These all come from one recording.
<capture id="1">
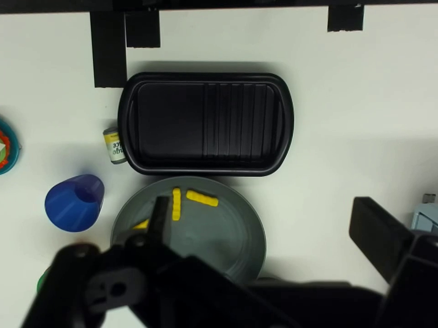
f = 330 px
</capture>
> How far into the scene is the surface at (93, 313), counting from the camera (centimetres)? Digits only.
10.2
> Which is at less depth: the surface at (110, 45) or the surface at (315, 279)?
surface at (110, 45)
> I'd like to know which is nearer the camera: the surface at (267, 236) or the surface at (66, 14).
surface at (66, 14)
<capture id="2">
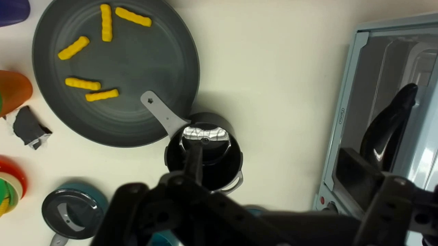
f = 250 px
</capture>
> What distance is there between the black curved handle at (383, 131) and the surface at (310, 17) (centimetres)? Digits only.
22.7
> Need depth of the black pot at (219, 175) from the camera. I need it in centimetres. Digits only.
42.9
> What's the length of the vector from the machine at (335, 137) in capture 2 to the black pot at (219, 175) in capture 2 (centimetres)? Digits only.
20.5
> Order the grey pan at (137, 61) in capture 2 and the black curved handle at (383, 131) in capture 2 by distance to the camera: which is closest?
black curved handle
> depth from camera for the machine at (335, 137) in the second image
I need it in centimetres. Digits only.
41.9
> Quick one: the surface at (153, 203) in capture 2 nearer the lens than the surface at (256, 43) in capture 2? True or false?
True
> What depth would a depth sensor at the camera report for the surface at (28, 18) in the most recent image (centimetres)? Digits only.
39.3
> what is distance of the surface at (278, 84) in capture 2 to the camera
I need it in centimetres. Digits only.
43.1
